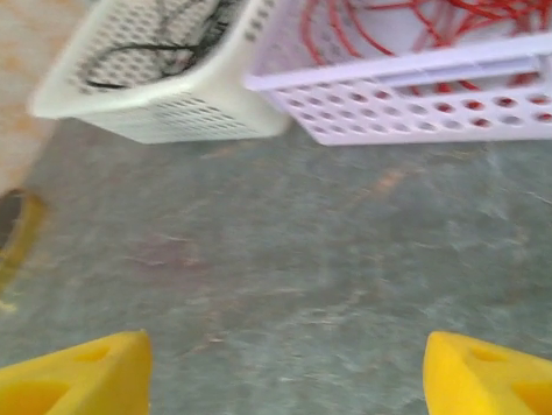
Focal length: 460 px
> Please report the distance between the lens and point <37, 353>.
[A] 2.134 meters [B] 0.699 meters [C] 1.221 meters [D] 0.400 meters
D
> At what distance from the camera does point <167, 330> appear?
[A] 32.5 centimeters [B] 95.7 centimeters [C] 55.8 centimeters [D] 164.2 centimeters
A
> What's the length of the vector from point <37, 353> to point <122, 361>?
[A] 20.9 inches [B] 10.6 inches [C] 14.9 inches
C
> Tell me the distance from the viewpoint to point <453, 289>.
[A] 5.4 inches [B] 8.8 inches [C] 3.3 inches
B
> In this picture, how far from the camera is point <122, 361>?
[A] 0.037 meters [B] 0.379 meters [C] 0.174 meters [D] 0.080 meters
D
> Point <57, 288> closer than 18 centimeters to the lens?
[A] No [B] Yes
A
